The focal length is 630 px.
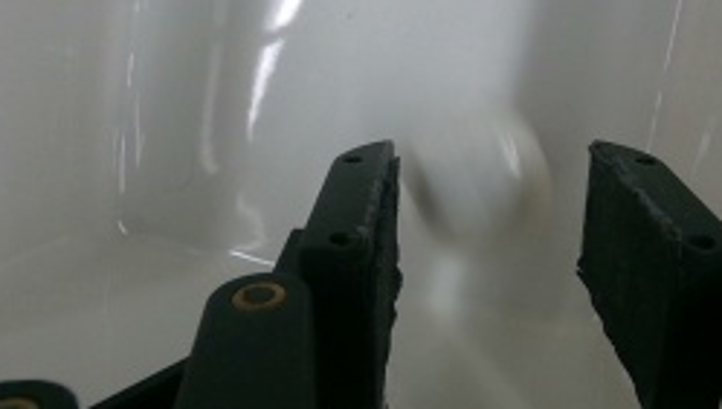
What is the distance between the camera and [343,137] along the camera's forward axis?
18.5 centimetres

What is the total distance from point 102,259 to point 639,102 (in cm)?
16.8

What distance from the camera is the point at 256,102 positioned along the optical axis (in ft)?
0.616

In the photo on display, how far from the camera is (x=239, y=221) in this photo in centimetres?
19.6

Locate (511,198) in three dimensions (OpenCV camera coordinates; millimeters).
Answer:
(43, -2, 177)

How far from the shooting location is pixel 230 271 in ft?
0.649

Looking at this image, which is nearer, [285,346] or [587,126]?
[285,346]

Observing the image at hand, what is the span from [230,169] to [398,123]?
0.052m

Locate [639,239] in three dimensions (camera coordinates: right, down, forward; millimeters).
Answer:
(38, 5, 82)

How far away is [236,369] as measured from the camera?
6.4 cm

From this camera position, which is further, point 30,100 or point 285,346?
point 30,100

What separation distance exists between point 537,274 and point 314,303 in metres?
0.120

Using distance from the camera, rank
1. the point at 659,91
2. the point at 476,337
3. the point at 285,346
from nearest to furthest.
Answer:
the point at 285,346 < the point at 659,91 < the point at 476,337

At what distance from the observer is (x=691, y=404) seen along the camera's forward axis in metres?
0.076

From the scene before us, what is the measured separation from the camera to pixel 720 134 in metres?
0.167

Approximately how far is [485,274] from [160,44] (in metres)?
0.117

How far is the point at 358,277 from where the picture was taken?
79mm

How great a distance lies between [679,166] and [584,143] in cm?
2.8

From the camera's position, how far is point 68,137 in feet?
0.655

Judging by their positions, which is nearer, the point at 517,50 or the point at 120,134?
the point at 517,50

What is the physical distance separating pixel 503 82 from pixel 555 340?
0.078m

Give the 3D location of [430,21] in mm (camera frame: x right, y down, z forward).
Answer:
(20, -52, 174)

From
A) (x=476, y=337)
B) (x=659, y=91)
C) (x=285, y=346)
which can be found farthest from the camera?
(x=476, y=337)
